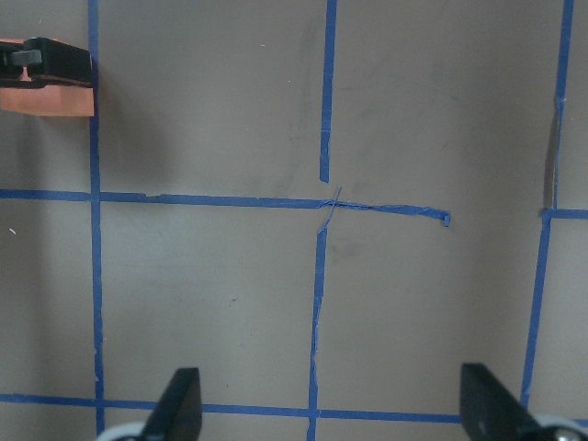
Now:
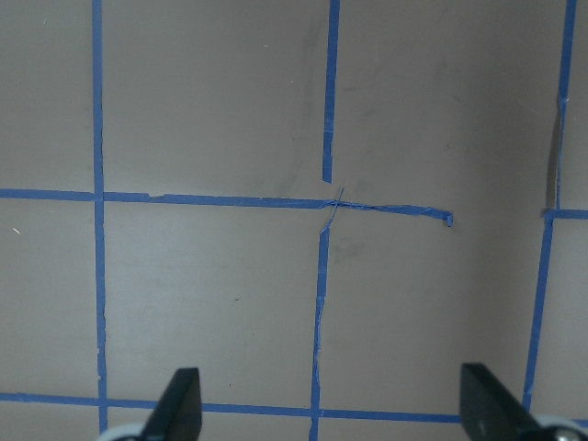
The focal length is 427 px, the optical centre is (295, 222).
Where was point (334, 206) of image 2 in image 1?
[332, 206]
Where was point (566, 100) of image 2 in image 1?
[563, 100]
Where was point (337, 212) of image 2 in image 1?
[335, 212]
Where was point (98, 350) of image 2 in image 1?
[95, 351]
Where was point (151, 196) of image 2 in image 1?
[147, 196]
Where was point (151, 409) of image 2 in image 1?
[149, 409]
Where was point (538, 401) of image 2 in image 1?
[536, 401]
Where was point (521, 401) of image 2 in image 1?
[519, 401]
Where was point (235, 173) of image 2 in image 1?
[232, 173]
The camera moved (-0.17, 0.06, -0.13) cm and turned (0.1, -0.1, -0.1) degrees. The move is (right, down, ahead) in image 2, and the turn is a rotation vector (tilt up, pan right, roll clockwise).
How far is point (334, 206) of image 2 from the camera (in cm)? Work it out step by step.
In image 1: (332, 206)
Lens distortion: small
Corrected for the turn = (332, 206) rotated by (-0.1, 0.1, 0.1) degrees = (333, 207)
Disparity in x = 333 − 334 = -1 px, too small to triangulate
Depth ≈ 45.1 cm
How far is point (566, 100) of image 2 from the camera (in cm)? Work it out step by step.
In image 1: (563, 100)
Lens distortion: small
Corrected for the turn = (563, 100) rotated by (-0.1, 0.1, 0.1) degrees = (564, 101)
Disparity in x = 564 − 566 = -2 px, too small to triangulate
Depth ≈ 43.0 cm
